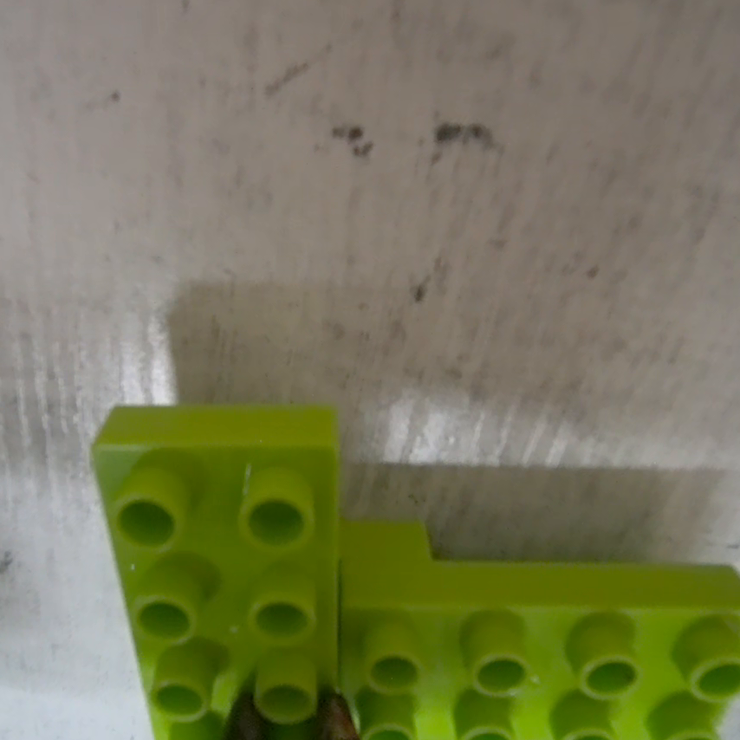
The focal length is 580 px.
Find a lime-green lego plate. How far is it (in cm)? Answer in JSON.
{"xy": [215, 482], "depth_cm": 7.6}
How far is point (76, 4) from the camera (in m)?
0.074
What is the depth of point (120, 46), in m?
0.076
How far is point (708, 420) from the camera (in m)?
0.098
